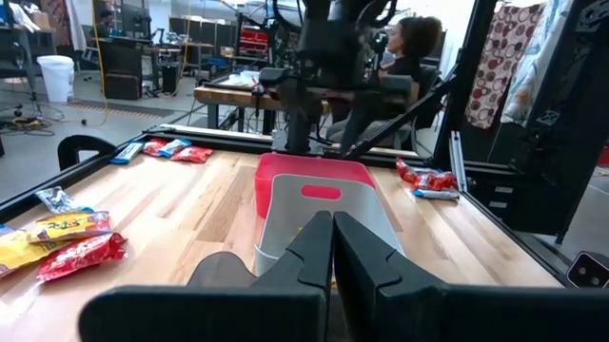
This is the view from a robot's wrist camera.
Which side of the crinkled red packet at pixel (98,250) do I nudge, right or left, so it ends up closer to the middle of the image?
left

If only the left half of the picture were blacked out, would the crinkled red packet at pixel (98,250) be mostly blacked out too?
yes

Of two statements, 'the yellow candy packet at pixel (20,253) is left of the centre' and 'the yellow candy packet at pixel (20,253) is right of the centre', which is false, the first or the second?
the second

